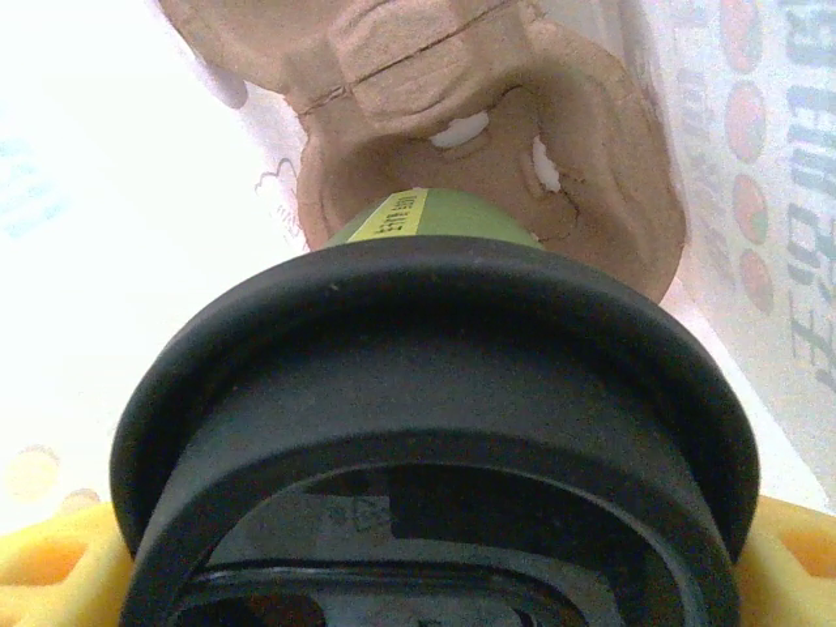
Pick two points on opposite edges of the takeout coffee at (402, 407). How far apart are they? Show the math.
Real size: about 8.0 cm
Endpoints: (127, 407), (739, 407)
Size in pixels = 739 - 127 = 612 px
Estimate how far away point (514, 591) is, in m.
0.069
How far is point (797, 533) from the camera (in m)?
0.069
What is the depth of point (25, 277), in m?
0.234
